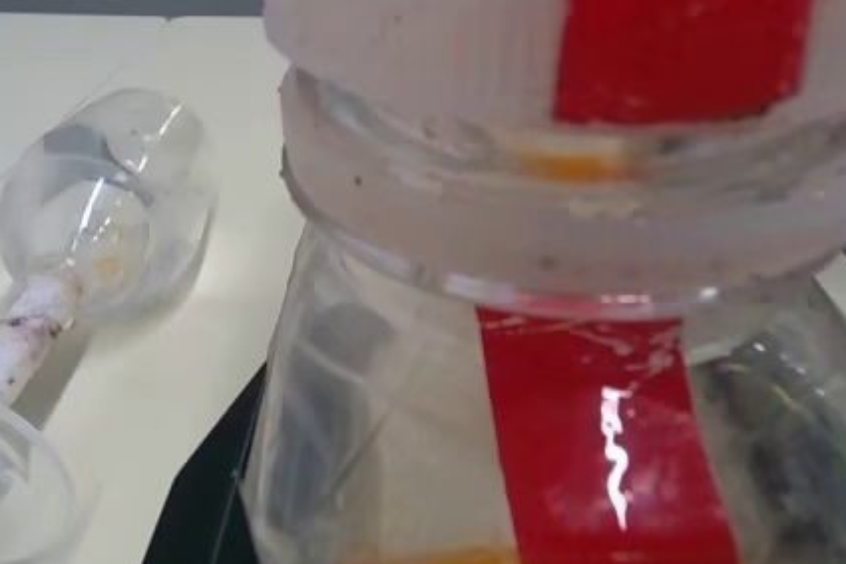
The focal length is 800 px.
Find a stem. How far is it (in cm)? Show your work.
Position in the image: (10, 357)
Edge pixels: (2, 317), (48, 351)
Apparent size = sqrt((48 - 2)^2 + (351 - 317)^2) = 57 px
Real size: about 1.8 cm
Distance from the camera = focal length * real size / apparent size = 800 * 1.8 / 57 = 25.3 cm
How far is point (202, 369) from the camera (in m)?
0.293
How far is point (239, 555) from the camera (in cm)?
6.3
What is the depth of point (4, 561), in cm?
22.4
